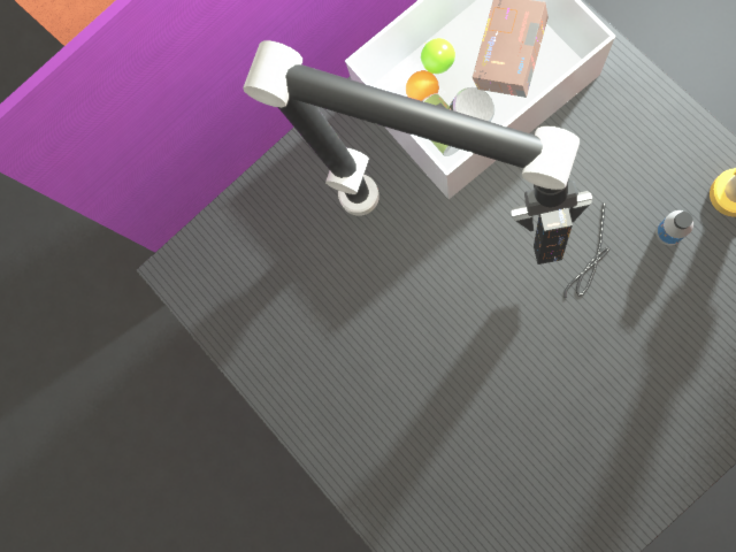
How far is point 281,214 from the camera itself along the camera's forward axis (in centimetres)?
165.2

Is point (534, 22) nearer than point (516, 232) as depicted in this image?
Yes

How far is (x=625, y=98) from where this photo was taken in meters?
1.606

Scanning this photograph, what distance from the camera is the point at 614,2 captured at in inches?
98.30

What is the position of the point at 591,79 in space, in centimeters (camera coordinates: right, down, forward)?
(45.2, -39.6, 160.6)

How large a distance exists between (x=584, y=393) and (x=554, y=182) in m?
0.580

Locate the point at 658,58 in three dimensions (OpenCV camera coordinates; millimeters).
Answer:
(894, -671, 2450)

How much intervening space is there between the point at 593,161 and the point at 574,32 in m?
0.256

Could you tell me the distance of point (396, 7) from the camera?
78.96 inches

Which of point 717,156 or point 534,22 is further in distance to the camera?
point 717,156

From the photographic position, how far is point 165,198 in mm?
1910

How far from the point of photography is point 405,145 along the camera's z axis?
160.0 centimetres

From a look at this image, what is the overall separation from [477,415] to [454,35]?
2.589 feet

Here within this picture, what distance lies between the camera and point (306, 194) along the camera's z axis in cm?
165.2

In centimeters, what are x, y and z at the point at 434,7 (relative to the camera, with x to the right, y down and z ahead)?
(13.1, -53.1, 156.8)

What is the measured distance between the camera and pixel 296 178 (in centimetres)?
166.1

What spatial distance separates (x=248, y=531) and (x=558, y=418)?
1208mm

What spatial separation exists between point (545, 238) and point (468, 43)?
530mm

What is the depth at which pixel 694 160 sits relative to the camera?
1.568 meters

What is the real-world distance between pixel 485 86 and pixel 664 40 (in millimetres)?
1225
